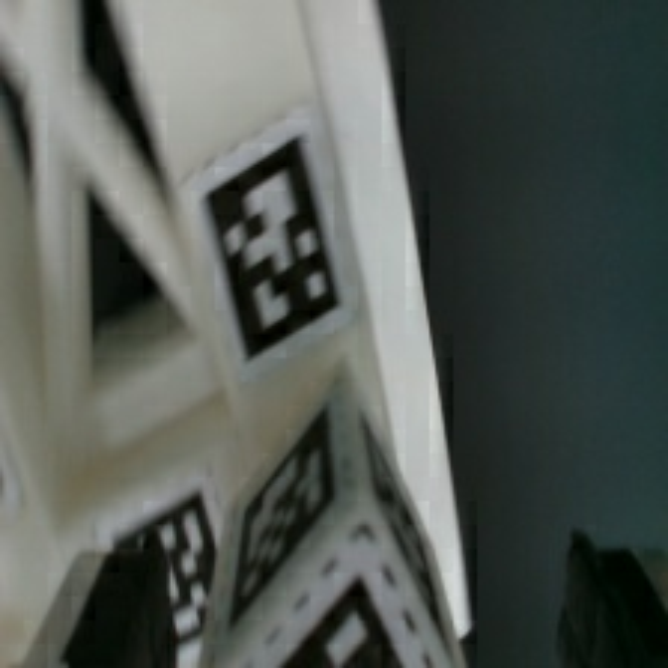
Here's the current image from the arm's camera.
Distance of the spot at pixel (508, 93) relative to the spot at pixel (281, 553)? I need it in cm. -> 15.2
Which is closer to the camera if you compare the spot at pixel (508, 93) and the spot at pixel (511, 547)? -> spot at pixel (508, 93)
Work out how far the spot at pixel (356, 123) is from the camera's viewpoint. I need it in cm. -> 15.2
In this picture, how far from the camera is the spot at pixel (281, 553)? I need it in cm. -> 7.2
